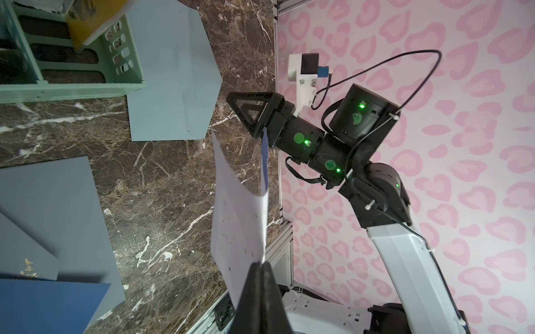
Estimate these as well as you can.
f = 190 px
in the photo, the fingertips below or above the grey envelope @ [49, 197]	below
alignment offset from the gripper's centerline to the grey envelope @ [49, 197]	left: 25.2 centimeters / down: 4.3 centimeters
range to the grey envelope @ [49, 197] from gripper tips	28.3 centimeters
